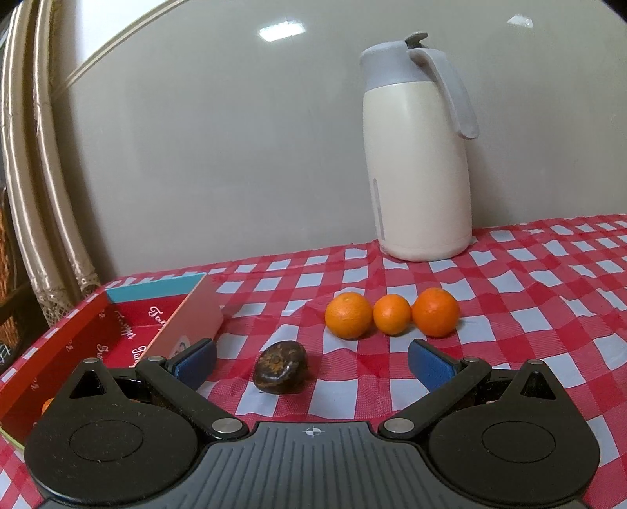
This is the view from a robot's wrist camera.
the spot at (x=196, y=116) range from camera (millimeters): 432
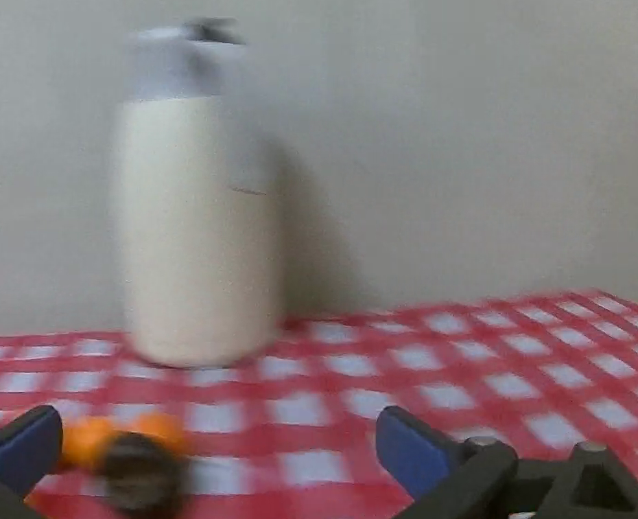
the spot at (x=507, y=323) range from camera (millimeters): 473
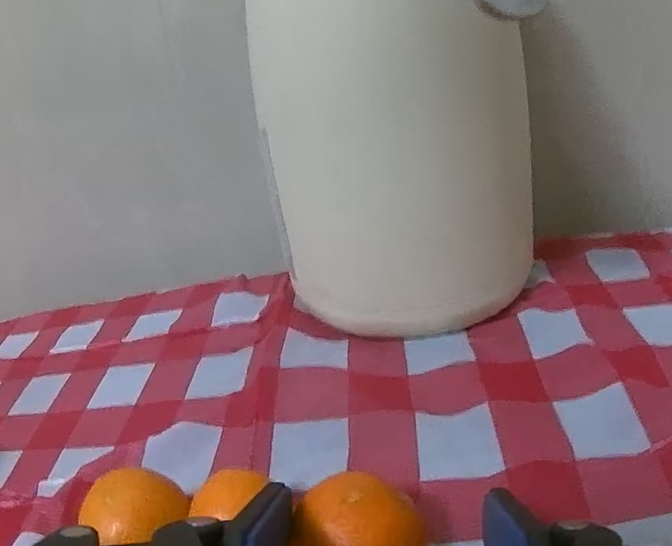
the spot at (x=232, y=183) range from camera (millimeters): 381
